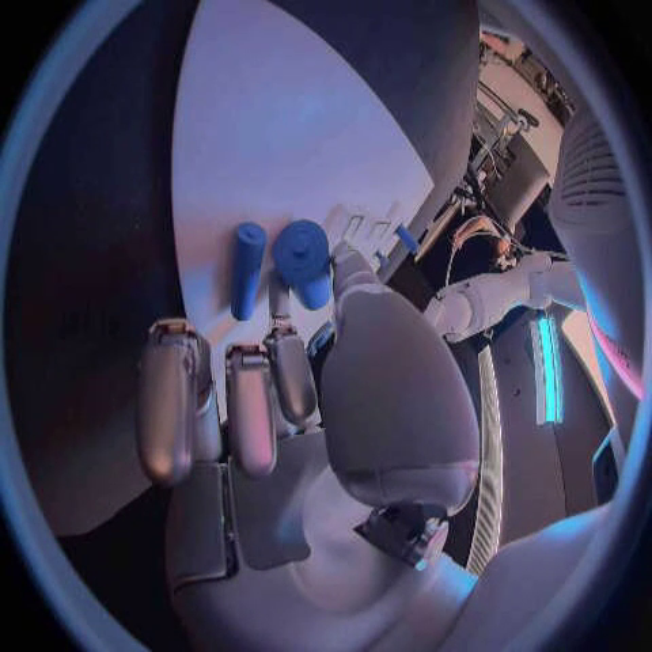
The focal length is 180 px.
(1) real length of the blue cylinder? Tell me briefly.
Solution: The longest side of the blue cylinder is approximately 4.8 centimeters.
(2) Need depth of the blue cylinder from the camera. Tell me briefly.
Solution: Seen from the camera, the blue cylinder lies at a depth of 8.2 centimeters.
